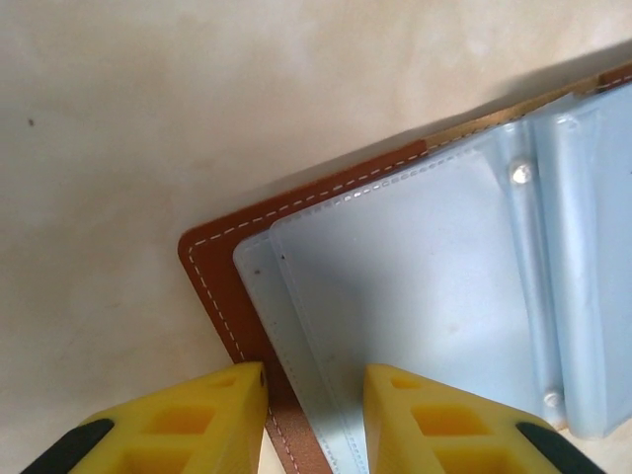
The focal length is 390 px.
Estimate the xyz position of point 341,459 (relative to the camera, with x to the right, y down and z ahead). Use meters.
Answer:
(0.008, 0.059, 0.103)

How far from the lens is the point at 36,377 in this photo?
8.3 centimetres

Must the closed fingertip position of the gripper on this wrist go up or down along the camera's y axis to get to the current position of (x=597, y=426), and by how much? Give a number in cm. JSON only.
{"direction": "down", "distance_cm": 2.0}

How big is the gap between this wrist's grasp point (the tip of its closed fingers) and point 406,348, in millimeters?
24

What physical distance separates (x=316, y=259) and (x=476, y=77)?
2.12 inches

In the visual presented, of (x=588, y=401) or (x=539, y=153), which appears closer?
(x=539, y=153)

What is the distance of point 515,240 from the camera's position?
9.4 cm

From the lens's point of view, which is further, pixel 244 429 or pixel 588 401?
pixel 588 401

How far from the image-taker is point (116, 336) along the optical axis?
84 millimetres

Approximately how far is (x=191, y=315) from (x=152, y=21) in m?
0.059

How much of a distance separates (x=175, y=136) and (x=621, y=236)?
0.359 feet

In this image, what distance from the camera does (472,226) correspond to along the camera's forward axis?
9.1cm

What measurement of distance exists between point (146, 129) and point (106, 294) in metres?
0.035

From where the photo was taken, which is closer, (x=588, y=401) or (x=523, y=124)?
(x=523, y=124)

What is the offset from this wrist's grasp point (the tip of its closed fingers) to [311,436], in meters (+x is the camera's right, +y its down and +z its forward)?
(0.000, 0.017, 0.006)

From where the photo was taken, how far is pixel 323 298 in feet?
0.287

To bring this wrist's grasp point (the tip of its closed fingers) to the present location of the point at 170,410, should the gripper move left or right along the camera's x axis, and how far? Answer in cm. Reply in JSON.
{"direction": "left", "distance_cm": 2.6}

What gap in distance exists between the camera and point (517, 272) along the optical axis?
97 mm

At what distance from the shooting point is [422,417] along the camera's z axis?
0.230 feet

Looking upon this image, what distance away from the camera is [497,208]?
91 millimetres

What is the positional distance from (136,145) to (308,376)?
6.3cm

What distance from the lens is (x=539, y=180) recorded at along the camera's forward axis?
9.0 cm

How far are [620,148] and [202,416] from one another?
0.109m

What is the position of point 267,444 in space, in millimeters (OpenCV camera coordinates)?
(-11, 54, 102)

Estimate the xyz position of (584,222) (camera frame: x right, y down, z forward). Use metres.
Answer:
(0.065, -0.004, 0.091)
